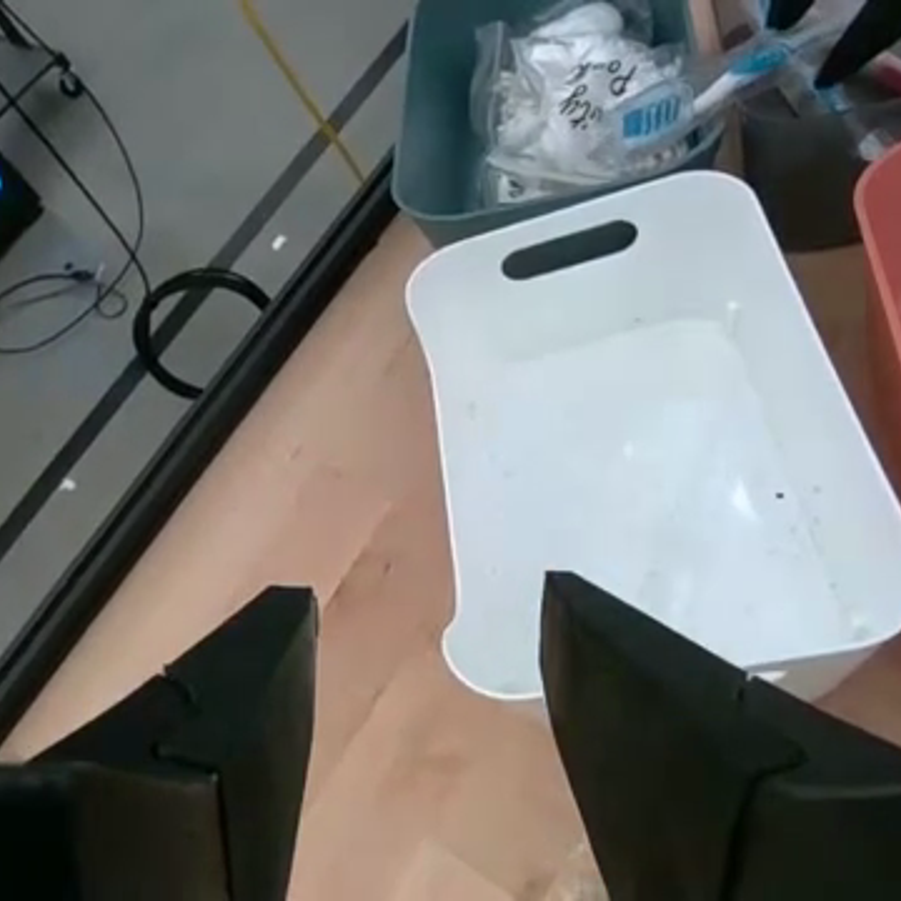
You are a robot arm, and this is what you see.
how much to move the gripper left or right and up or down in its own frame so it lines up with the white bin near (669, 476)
right by 122 mm; down by 67 mm
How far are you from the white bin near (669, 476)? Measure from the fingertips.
259 mm
